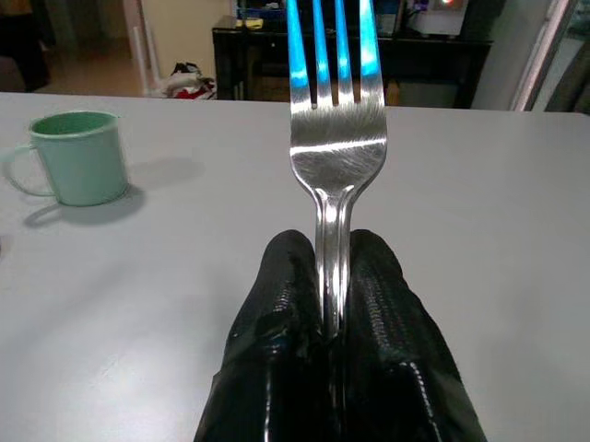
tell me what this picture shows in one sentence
a black gripper is holding a metal fork upright over a pale table, with a mug off to the left and some dark furniture in the background.
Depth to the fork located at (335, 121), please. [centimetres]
Roughly 11.2 cm from the viewpoint.
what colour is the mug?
the mug is light green.
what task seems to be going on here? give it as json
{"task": "holding or moving a fork over a table"}
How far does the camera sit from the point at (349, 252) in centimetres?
Estimated at 8.9 cm.
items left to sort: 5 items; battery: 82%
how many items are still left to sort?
there are 5 items left to sort.
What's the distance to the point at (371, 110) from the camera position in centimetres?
Roughly 11.2 cm.
